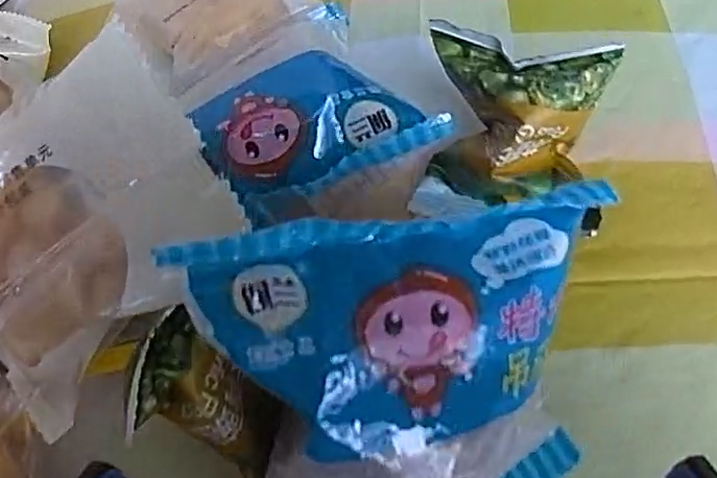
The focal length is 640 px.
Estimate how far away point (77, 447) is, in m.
0.159
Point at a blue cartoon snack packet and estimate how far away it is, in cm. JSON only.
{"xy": [403, 337], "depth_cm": 10.3}
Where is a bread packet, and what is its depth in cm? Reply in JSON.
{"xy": [44, 215], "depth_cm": 11.3}
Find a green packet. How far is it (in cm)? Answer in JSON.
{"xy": [536, 106], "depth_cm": 14.0}
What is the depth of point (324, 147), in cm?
13.9
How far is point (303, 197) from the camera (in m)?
0.132
